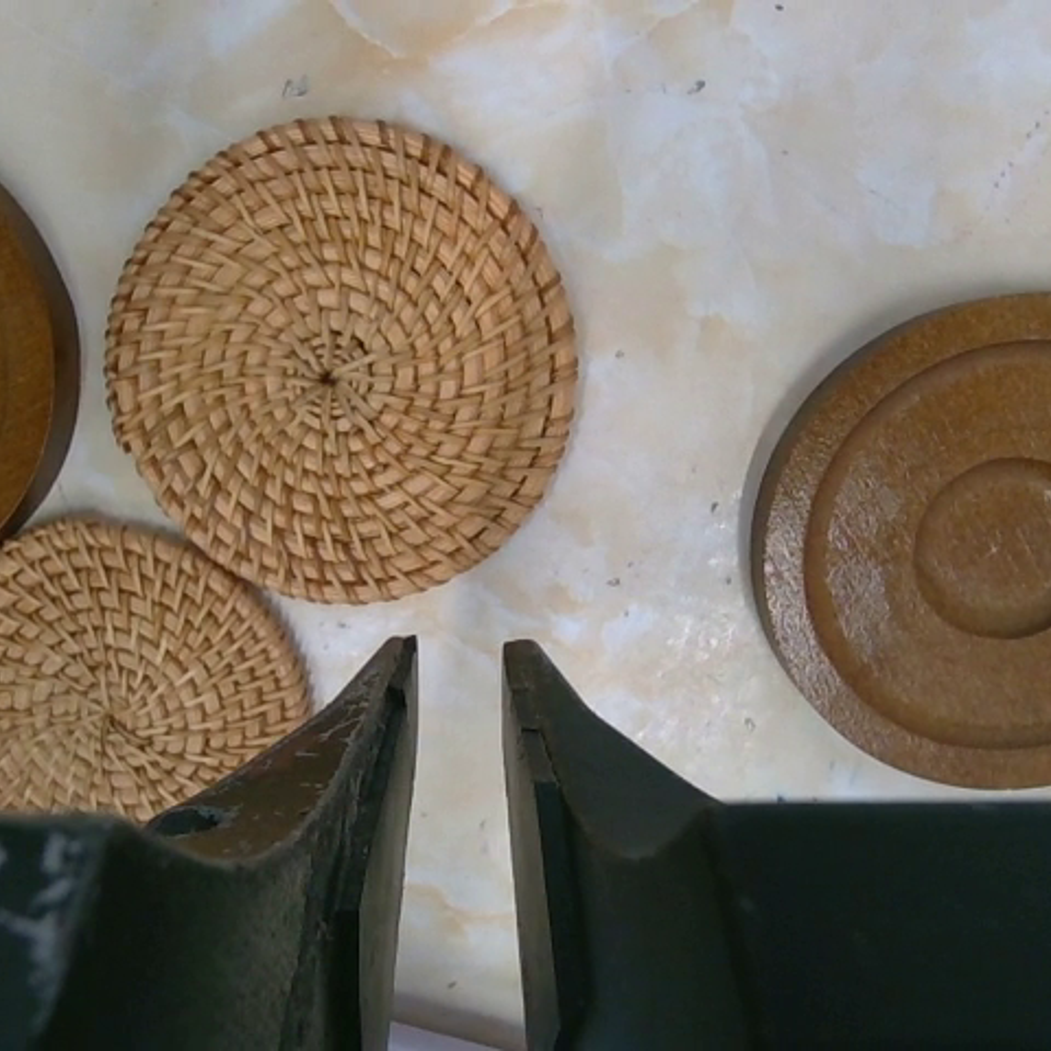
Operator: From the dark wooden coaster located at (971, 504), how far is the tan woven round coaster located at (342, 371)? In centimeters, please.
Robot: They're about 14 cm apart.
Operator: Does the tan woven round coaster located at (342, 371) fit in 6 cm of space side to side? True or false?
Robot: False
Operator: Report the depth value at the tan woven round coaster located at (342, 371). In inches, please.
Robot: I'd estimate 8 in.
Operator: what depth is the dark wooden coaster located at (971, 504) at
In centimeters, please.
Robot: Approximately 19 cm.
